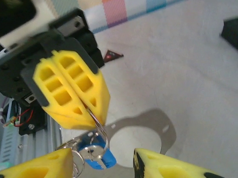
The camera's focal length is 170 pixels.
How far must you still advance to be level with the blue key at <99, 155> (centimeters)?
Approx. 2.3cm.
Hey, is the hand aimed at the blue key at <99, 155> to within about 4cm?
Yep
